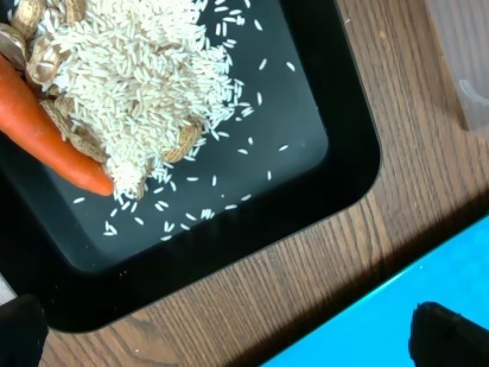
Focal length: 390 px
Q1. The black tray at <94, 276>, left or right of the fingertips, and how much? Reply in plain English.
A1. Approximately 7.7 cm to the left.

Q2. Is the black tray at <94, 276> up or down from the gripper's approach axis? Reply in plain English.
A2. Move down.

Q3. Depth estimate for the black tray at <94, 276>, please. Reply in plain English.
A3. Approximately 22.1 cm.

